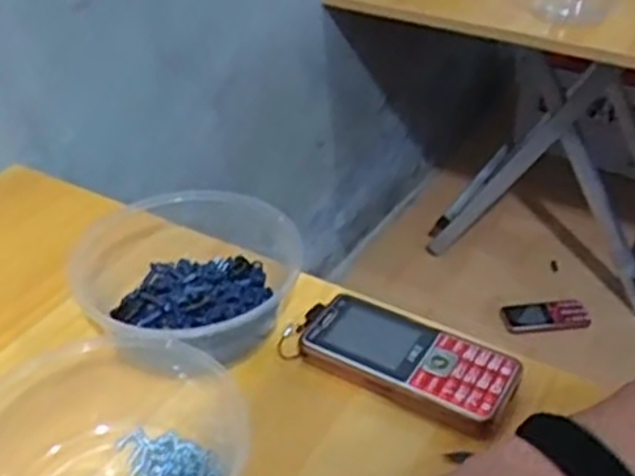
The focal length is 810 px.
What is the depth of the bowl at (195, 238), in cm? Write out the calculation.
Endpoints: (68, 271), (301, 271)
True size ≈ 16.3 cm
Size in the image = 301 - 68 = 233 px
Distance = focal length · true size / size in the image = 810 · 16.3 / 233 = 56.7 cm
